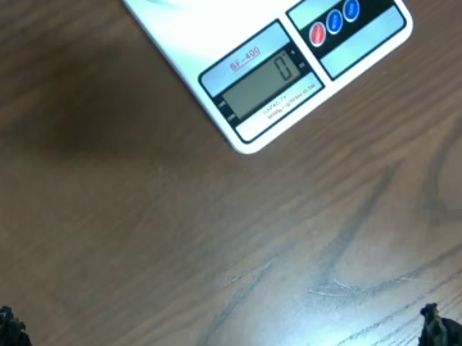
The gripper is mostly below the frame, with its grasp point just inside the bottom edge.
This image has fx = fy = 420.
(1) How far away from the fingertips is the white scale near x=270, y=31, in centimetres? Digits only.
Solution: 22.9
